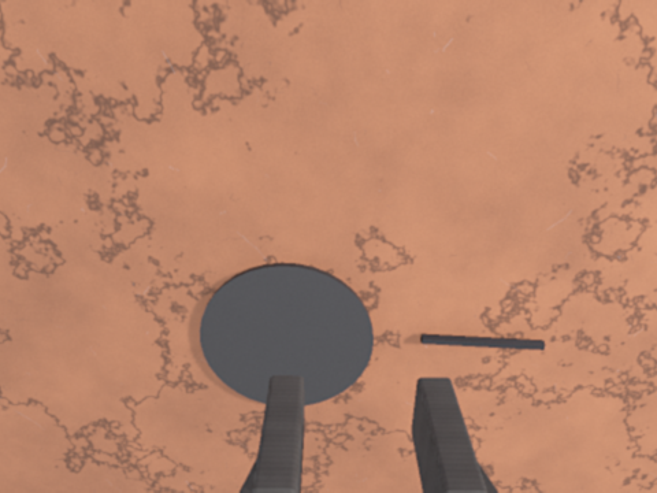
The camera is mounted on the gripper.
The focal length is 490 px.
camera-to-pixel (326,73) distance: 213 mm
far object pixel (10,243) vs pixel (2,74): pixel (10,243)
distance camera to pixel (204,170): 233 mm
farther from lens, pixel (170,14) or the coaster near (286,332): the coaster near (286,332)
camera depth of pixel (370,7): 201 mm
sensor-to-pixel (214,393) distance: 297 mm
